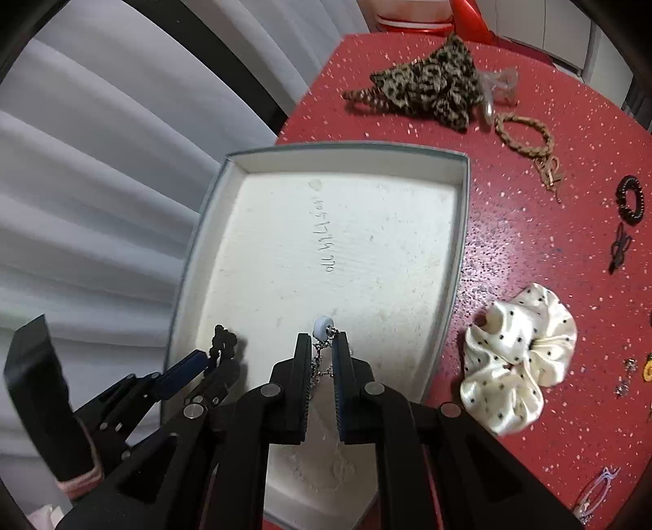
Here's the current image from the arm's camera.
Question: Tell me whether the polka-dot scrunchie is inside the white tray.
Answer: No, it isn't.

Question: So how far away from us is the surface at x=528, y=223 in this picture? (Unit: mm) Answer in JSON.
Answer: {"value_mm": 129}

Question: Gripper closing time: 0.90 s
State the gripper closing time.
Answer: The gripper closing time is 0.90 s.

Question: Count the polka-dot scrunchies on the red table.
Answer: There is one polka-dot scrunchie on the red table.

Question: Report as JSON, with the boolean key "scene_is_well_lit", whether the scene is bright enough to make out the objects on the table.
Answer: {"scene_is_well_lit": true}

